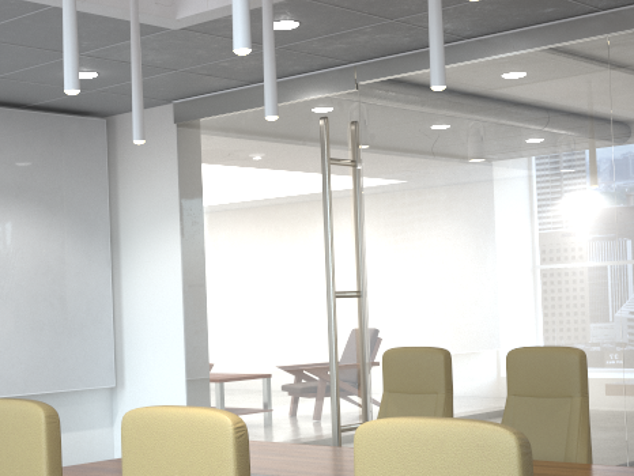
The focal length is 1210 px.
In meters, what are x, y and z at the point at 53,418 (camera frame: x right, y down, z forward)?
(-0.80, 0.55, 3.60)

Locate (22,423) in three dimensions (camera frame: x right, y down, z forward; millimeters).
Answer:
(-903, 571, 3627)

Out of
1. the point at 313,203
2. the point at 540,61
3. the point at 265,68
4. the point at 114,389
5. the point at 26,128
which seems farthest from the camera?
the point at 114,389

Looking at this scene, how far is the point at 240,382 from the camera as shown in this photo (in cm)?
1011

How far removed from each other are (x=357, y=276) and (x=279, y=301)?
0.81 metres

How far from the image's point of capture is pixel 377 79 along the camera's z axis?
9.27 m

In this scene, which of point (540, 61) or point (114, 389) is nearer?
point (540, 61)

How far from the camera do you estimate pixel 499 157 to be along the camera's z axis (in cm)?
862

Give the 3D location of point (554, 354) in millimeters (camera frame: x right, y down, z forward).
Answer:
(1212, 601, 6374)

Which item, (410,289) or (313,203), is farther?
(313,203)

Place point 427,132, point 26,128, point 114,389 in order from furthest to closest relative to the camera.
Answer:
point 114,389 > point 26,128 > point 427,132

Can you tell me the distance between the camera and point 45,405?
3613mm

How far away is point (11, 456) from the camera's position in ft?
12.0

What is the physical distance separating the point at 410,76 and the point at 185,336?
3.09 metres

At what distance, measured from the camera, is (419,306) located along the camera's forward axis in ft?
29.6

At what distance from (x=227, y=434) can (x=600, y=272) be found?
5469 mm

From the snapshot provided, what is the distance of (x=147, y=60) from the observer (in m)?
8.83

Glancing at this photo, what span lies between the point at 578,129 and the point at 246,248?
304 centimetres

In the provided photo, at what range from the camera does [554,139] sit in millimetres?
8373

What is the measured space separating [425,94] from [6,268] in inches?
149

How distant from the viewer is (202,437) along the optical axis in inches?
124

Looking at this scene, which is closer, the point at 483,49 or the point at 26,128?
the point at 483,49

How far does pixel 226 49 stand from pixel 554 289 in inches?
111
